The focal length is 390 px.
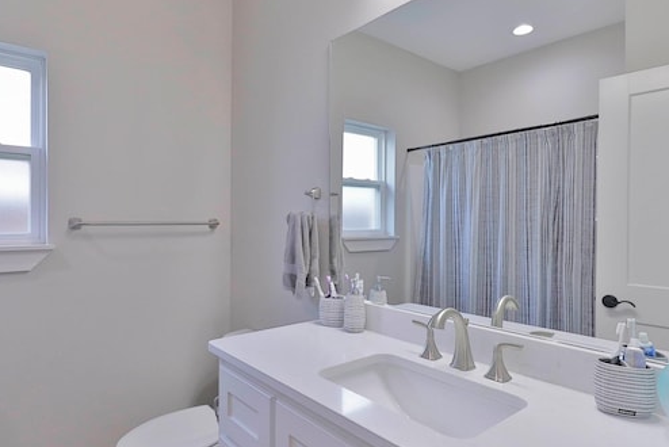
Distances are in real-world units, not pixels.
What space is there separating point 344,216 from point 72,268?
48.3 inches

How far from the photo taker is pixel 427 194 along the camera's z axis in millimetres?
1286

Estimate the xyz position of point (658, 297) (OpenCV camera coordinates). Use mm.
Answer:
(670, 153, 884)

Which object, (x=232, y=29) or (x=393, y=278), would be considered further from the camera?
(x=232, y=29)

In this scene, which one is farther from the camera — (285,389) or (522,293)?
(522,293)

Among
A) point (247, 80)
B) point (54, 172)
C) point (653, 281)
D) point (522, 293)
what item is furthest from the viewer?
point (247, 80)

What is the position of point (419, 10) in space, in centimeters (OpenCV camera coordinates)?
(26, -68, 127)

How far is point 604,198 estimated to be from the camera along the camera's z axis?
3.10 feet

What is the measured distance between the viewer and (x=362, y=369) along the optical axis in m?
1.10

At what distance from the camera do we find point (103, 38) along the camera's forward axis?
1.72 m

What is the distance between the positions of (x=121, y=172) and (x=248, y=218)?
0.64 metres

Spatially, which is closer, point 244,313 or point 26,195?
point 26,195

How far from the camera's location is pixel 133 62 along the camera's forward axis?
180 centimetres

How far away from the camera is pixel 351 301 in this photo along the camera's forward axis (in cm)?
139

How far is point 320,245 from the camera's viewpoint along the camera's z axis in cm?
161

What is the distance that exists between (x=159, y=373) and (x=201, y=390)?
0.27 metres

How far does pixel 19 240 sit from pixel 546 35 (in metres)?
2.02

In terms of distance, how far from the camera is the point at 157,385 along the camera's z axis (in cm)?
191

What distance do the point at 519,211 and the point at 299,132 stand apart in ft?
3.15

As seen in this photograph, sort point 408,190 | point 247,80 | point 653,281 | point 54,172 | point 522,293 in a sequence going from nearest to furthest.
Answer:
1. point 653,281
2. point 522,293
3. point 408,190
4. point 54,172
5. point 247,80

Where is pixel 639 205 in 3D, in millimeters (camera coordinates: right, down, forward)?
(645, -40, 898)

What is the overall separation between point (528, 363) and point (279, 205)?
117 cm

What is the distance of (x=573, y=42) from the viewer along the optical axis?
99 cm
